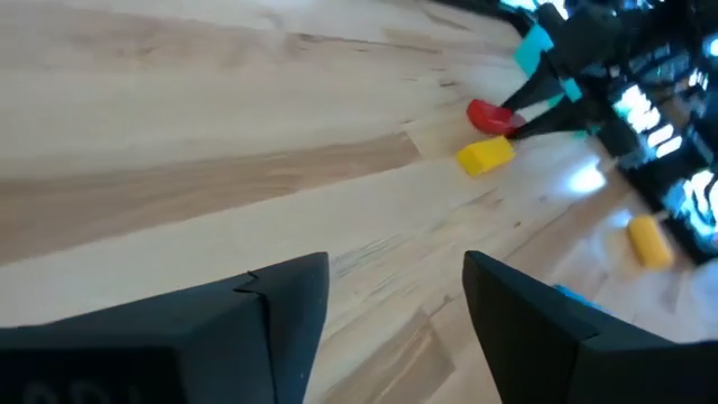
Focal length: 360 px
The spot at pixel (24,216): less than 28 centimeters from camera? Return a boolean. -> true
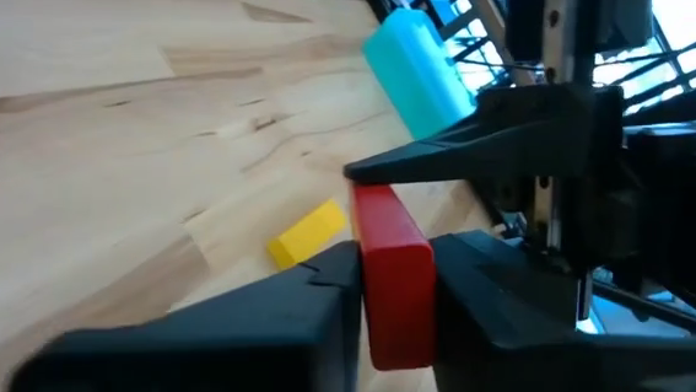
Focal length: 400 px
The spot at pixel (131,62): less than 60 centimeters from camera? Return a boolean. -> true
